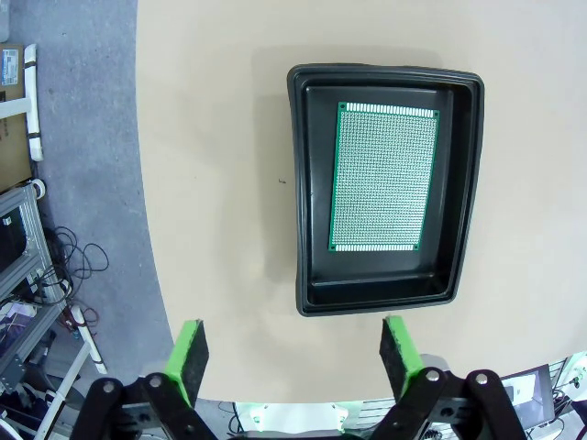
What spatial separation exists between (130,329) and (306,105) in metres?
1.58

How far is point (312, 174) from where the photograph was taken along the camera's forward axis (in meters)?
0.24

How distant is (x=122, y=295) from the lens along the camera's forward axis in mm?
1346

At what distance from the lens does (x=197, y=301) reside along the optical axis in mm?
294

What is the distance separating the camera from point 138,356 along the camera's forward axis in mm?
1513

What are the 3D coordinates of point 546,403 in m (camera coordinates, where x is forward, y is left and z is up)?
(0.516, -0.584, -0.416)

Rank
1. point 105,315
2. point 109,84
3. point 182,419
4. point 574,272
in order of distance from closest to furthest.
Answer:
point 182,419
point 574,272
point 109,84
point 105,315

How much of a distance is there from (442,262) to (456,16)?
0.21 m

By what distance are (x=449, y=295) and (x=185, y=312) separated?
24.3cm

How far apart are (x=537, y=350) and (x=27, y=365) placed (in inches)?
85.29

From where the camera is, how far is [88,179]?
1.12m

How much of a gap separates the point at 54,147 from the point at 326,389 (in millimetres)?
1316

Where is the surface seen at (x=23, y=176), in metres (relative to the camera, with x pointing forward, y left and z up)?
(0.999, 1.084, 0.191)

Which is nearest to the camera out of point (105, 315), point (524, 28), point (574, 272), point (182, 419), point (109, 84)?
point (182, 419)

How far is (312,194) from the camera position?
0.25 metres

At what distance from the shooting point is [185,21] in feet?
0.64

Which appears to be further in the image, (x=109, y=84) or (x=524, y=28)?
(x=109, y=84)

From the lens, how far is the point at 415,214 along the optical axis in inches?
10.23

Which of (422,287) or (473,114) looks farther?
(422,287)

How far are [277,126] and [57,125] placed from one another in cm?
124.4

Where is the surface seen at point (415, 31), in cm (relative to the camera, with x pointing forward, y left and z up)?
(20.2, -9.0, 14.1)

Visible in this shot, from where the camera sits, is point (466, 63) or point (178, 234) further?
point (178, 234)

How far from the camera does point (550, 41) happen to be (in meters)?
0.20
